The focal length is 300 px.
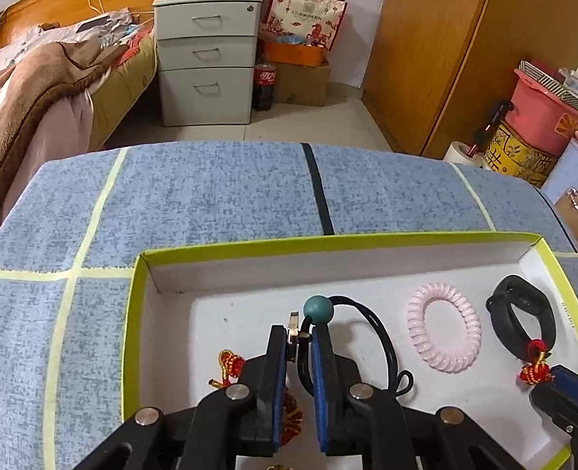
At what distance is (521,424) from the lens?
107 millimetres

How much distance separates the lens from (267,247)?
135mm

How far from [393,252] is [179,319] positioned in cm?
11.6

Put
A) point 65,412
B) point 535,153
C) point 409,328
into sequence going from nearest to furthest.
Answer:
point 65,412
point 409,328
point 535,153

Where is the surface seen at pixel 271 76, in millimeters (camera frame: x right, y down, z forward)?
(-82, -716, 1197)

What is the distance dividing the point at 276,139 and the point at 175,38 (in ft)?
1.950

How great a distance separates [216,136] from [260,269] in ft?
3.688

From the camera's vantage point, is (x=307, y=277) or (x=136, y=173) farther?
(x=136, y=173)

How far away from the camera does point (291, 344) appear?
0.377 ft

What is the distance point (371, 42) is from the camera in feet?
4.368

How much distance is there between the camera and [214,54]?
0.948 m

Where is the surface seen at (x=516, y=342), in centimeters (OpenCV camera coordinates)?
(13.9, 6.3, 13.2)

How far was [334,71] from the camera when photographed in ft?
4.807

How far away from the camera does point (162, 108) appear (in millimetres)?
1093

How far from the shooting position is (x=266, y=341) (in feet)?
0.438

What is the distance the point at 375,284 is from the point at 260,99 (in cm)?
130.6

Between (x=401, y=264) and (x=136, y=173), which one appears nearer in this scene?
(x=401, y=264)

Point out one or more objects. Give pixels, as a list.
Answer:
- black cord (374, 325)
